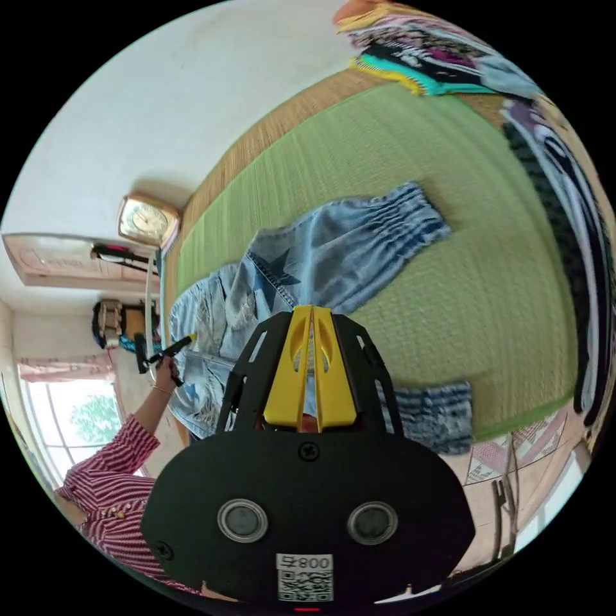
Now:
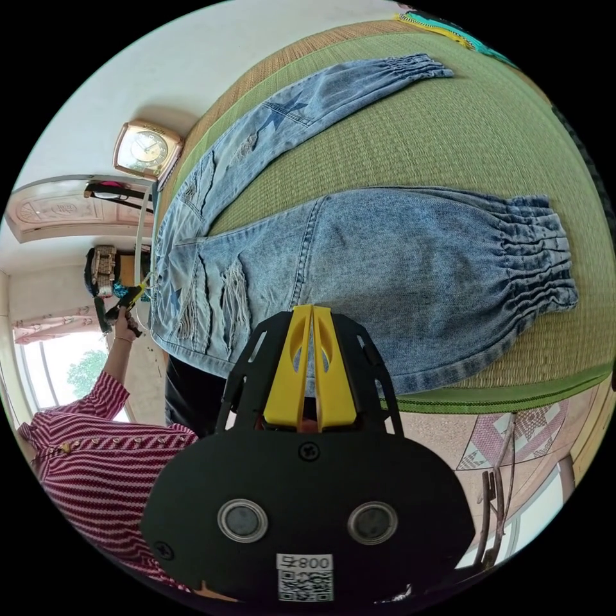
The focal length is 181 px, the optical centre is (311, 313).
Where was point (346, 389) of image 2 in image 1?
on the gripper
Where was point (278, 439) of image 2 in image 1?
on the gripper
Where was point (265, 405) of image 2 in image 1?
on the gripper
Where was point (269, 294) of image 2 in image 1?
hidden
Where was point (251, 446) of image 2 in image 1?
on the gripper
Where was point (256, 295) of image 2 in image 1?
hidden
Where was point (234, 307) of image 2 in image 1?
hidden
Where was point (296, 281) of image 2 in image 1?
hidden
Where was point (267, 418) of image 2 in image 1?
on the gripper
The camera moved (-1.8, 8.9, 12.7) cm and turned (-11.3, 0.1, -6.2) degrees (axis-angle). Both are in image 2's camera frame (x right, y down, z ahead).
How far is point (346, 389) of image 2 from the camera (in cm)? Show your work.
In image 1: it moves with the camera, so can't triangulate
Estimated depth ~ 7.0 cm
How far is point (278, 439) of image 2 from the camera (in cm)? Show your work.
In image 1: it moves with the camera, so can't triangulate
Estimated depth ~ 4.7 cm
